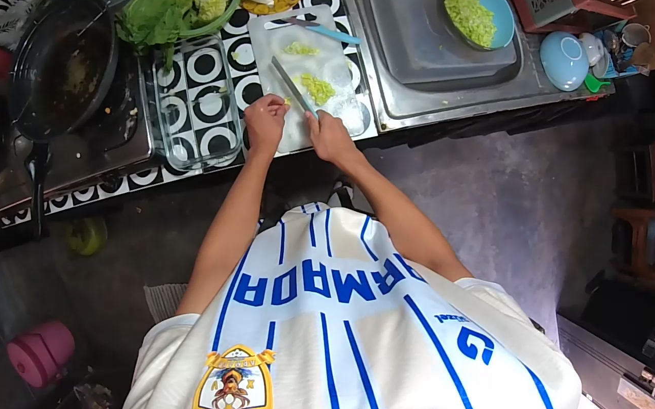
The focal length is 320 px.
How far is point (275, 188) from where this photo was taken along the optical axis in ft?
4.868

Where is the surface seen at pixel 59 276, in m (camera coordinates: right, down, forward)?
(-1.667, 0.503, 1.404)

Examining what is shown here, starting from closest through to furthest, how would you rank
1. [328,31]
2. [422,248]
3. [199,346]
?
[199,346]
[422,248]
[328,31]

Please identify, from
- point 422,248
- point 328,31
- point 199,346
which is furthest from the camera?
point 328,31

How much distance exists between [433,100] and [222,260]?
59.1cm

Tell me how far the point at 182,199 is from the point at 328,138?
1.170 m

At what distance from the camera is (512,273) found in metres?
1.725

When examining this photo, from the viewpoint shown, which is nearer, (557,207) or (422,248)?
(422,248)

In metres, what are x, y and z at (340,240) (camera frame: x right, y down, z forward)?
(0.018, 0.051, 0.452)

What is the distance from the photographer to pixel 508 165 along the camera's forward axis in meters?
1.671

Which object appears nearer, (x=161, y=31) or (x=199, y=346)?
(x=199, y=346)

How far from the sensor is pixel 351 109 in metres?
0.681

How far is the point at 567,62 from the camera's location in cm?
66.0

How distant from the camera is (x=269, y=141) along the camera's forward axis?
1.881 ft

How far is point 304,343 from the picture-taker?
24.5cm

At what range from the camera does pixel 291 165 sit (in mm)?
1520

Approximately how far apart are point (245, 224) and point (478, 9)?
71.2cm

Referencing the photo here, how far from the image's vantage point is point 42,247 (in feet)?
4.487

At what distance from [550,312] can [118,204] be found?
2956 millimetres

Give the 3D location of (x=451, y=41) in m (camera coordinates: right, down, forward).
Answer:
(0.300, -0.377, 0.625)

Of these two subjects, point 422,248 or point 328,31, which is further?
point 328,31

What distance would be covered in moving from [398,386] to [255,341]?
12.6 cm

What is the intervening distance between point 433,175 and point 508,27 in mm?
1044
